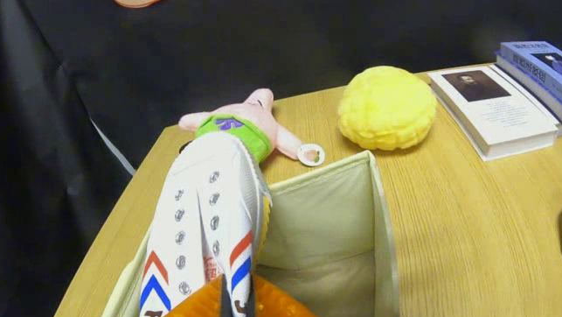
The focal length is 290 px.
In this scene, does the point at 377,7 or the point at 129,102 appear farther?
the point at 129,102

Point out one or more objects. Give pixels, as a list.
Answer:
- open box (384,243)

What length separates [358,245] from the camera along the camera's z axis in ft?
0.950

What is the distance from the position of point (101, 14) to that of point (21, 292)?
942 mm

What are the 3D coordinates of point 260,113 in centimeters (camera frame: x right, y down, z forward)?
(-3.6, -9.1, 50.0)

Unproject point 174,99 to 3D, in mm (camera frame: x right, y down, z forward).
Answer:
(-322, -210, 818)

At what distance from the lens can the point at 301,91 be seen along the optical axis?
2.562ft

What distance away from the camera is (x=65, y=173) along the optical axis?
0.719 metres

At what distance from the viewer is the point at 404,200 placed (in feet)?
1.184

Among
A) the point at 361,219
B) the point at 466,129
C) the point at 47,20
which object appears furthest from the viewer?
the point at 47,20

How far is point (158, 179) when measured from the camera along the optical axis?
23.80 inches

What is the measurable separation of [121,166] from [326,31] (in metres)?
0.879

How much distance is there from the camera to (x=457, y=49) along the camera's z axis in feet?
2.044

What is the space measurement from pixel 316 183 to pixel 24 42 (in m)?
0.928

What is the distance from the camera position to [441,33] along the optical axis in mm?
603

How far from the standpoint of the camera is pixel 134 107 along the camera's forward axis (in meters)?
0.835

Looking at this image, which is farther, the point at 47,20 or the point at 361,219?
the point at 47,20

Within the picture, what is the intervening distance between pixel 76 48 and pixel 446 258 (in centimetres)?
103.5
